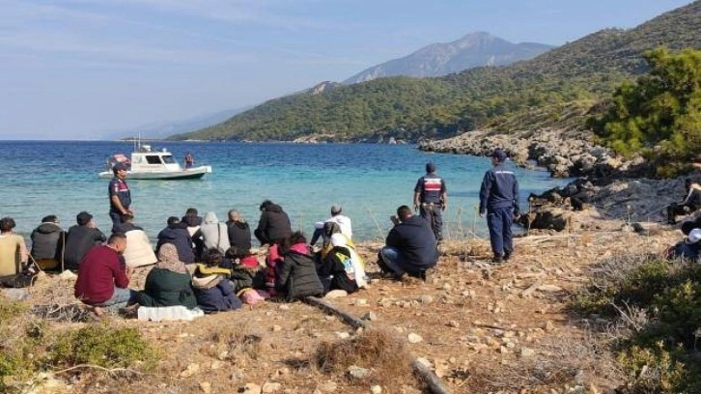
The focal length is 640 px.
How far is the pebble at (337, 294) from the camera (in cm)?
877.3
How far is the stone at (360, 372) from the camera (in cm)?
560.9
